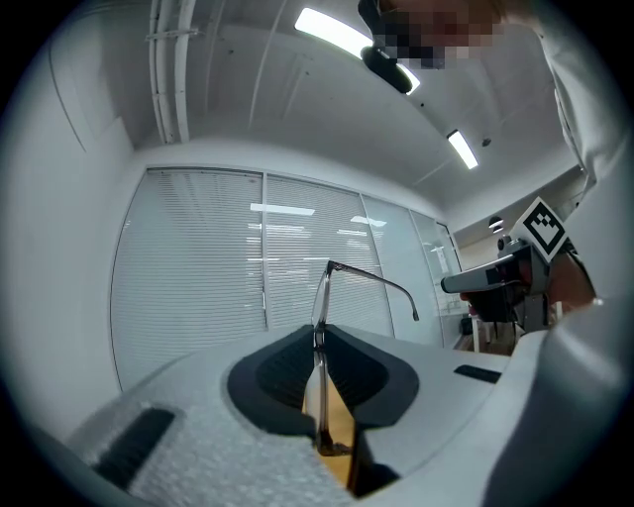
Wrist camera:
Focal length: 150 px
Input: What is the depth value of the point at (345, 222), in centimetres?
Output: From the lens, the point at (345, 222) is about 142.5 centimetres away.
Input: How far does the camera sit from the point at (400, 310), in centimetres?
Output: Seen from the camera, the point at (400, 310) lies at a depth of 136.7 centimetres.
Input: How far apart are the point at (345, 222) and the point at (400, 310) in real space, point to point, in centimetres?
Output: The point at (400, 310) lies at a distance from the point at (345, 222) of about 106.4 centimetres.
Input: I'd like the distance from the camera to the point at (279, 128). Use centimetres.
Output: The camera sees the point at (279, 128) at a depth of 150.7 centimetres.
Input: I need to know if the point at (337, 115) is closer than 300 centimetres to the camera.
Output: yep
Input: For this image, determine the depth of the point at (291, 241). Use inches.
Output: Seen from the camera, the point at (291, 241) lies at a depth of 44.2 inches.
